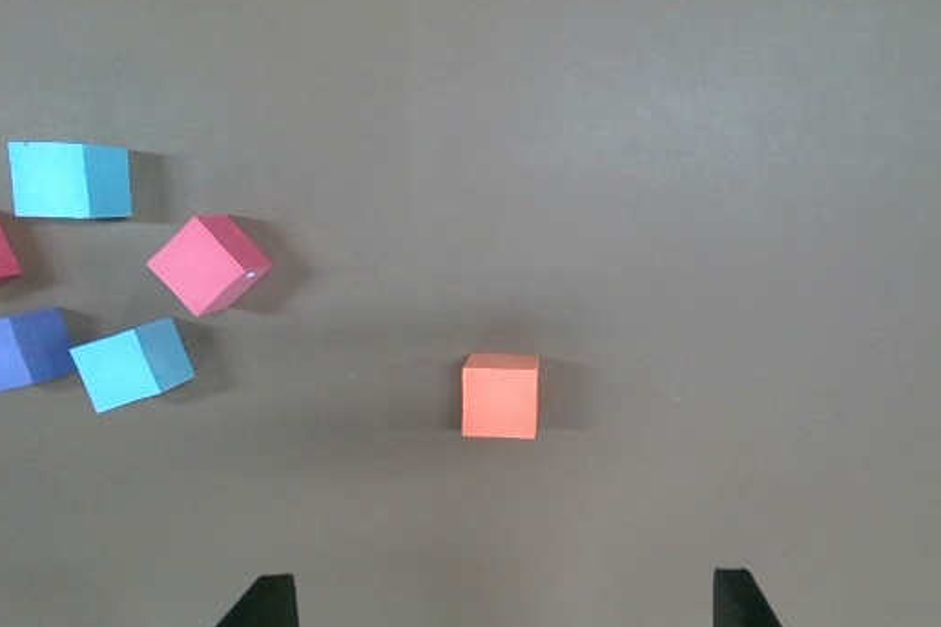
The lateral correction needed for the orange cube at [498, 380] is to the left.
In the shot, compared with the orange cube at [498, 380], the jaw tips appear lower.
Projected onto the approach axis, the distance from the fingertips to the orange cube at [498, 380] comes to 17 inches.
